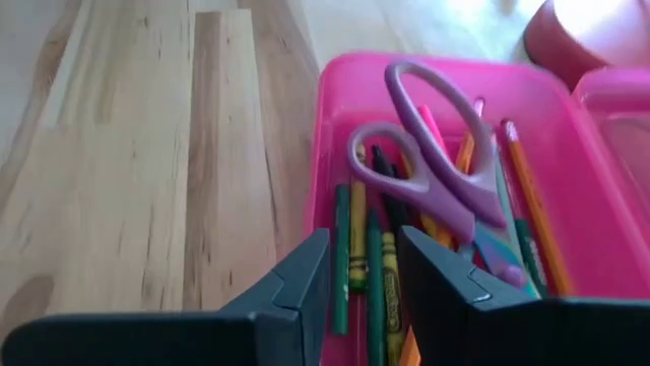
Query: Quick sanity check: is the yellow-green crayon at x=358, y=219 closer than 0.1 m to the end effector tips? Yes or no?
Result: Yes
